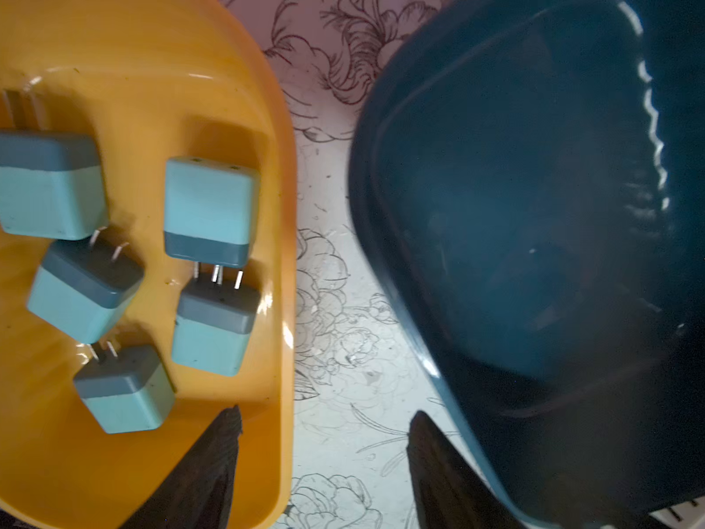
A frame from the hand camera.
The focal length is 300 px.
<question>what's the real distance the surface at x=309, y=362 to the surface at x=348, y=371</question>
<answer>Around 1.1 in, point to point.</answer>
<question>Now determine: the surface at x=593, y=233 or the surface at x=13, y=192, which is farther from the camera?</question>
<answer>The surface at x=593, y=233 is the farther one.</answer>
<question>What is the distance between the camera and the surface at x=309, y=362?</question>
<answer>It's 8.1 in away.</answer>
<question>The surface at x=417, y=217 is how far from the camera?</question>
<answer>Its depth is about 6.6 in.</answer>
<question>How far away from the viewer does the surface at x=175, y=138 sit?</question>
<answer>About 5.8 in from the camera.</answer>
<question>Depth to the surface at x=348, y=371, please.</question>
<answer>I'd estimate 8.3 in.</answer>
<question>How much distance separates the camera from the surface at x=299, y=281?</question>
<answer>7.2 in.</answer>
